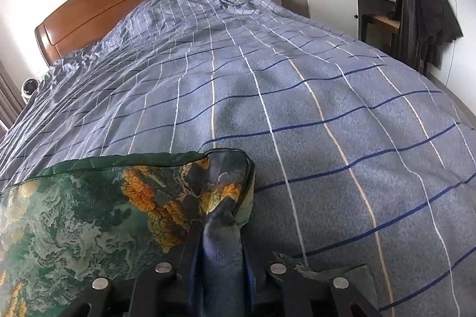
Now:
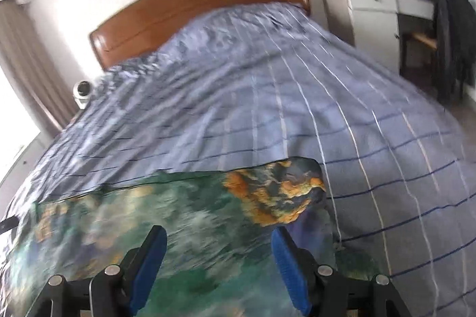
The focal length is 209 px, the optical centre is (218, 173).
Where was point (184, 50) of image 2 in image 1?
[126, 35]
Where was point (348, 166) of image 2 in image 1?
[308, 134]
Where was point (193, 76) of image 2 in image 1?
[128, 58]
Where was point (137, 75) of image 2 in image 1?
[78, 66]
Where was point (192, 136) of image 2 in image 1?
[107, 118]
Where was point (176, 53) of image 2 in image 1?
[118, 39]
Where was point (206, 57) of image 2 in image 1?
[147, 40]
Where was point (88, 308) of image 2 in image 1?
on the gripper
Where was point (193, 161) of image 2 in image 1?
[101, 147]
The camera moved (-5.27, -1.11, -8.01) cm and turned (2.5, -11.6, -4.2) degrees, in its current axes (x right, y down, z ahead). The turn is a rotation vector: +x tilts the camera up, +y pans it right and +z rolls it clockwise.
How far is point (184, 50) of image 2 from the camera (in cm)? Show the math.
In image 1: (126, 35)
Lens distortion: too large to triangulate
Estimated depth ≈ 106.5 cm
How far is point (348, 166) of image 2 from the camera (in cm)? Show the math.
In image 1: (308, 134)
Lens distortion: too large to triangulate
Estimated depth ≈ 21.7 cm
